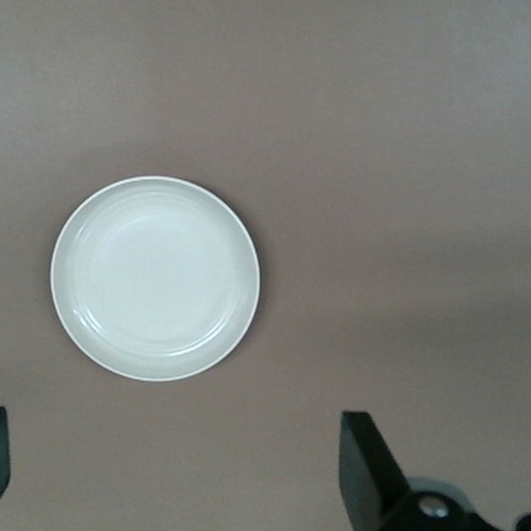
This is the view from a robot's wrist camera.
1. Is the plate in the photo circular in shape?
Yes, the plate is circular.
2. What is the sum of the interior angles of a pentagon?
540 degrees
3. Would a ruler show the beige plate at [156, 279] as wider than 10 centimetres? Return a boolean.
True
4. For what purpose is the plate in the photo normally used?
Serving food
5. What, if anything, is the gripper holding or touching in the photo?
The gripper does not appear to be holding or touching anything.
